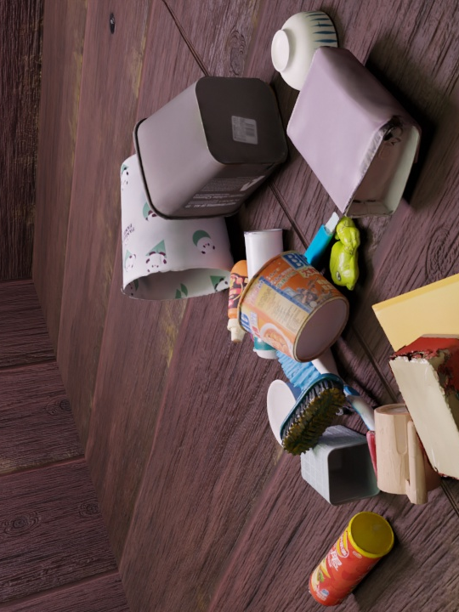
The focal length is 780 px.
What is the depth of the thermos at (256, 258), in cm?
135.8
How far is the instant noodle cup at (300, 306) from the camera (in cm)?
118.3
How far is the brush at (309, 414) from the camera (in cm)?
116.3
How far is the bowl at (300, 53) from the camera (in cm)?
115.4
